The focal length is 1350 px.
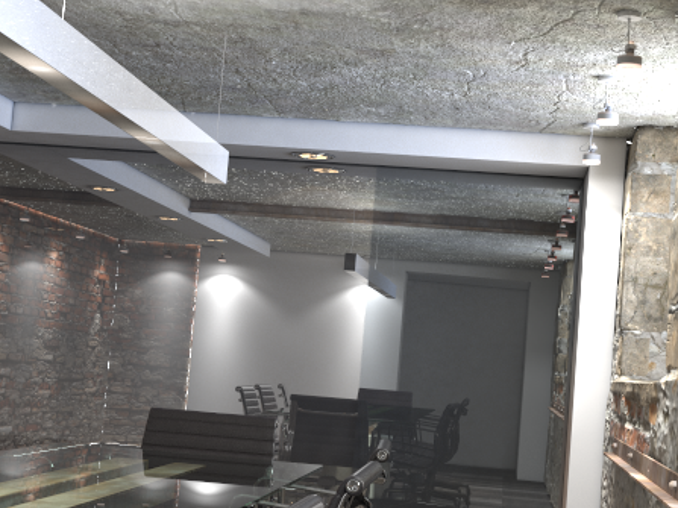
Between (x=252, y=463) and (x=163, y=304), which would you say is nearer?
(x=252, y=463)

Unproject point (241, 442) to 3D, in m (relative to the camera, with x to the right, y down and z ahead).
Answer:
(-0.35, 0.67, 4.82)

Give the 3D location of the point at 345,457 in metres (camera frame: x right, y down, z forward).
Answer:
(0.03, 0.97, 6.43)

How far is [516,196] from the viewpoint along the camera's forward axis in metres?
6.41

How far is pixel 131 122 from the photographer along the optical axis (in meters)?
3.47

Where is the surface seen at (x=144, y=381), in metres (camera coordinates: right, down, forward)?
(-0.95, 0.62, 6.58)

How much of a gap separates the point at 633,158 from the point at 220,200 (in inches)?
80.7

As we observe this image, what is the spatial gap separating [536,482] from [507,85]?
2.09m

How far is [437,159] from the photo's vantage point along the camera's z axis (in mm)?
6183

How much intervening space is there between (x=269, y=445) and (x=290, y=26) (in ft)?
4.86

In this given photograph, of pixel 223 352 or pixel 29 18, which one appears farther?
pixel 223 352

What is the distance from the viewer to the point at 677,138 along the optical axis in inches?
222

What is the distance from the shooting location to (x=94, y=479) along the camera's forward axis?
342 cm

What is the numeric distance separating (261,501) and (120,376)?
3.18m

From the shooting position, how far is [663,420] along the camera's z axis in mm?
3823

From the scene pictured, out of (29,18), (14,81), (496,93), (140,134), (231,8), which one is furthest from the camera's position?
(14,81)

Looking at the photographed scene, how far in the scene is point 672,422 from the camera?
11.9 ft

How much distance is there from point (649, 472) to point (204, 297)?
125 inches

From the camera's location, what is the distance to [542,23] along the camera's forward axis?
13.7 feet

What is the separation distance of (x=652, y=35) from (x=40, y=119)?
320cm

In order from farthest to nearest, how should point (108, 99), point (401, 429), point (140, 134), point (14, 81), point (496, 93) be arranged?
point (401, 429), point (14, 81), point (496, 93), point (140, 134), point (108, 99)

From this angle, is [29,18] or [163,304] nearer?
[29,18]

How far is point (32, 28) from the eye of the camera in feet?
8.92
